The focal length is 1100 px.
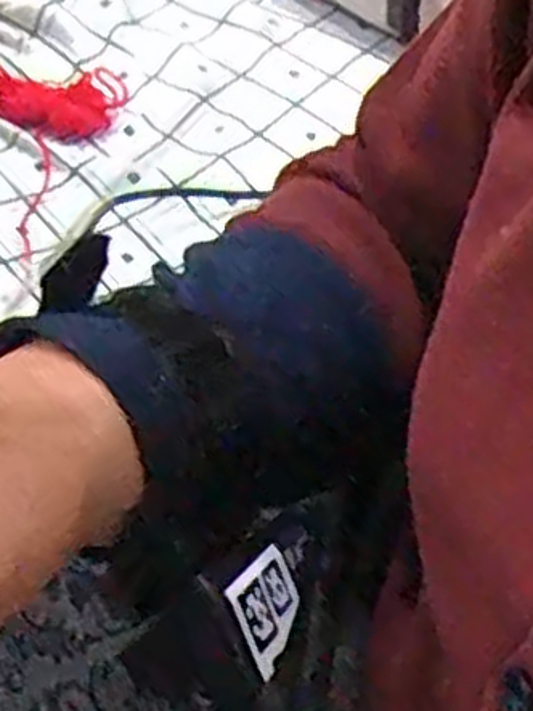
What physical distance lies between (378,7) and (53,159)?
0.227 meters

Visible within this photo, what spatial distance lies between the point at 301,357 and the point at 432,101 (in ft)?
0.325

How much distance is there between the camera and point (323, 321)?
0.314m

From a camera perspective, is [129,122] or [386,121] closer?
[386,121]

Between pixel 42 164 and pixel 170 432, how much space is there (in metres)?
0.389

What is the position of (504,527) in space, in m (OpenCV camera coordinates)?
(0.046, 0.033, 0.217)

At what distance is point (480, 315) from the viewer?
239 millimetres

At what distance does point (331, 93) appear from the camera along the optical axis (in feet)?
2.269

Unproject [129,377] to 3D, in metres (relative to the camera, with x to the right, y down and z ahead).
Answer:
(-0.035, 0.006, 0.279)

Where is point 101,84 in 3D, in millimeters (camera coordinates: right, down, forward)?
(-98, -161, 656)

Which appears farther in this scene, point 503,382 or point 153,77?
point 153,77

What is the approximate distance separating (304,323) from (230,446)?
4.3 cm

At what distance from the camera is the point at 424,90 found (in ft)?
1.156

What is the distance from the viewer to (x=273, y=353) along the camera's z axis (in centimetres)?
30.4

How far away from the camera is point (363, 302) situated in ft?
1.053

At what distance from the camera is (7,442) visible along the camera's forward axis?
20.1 centimetres

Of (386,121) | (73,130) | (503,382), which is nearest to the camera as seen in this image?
(503,382)

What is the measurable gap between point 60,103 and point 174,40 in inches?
4.27

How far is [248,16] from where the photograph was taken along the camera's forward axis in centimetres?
73.7

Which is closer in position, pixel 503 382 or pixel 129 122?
pixel 503 382

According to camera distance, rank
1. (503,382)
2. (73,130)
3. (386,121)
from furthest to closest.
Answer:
1. (73,130)
2. (386,121)
3. (503,382)

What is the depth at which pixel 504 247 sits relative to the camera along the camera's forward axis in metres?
0.234

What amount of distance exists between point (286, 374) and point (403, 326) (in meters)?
0.042
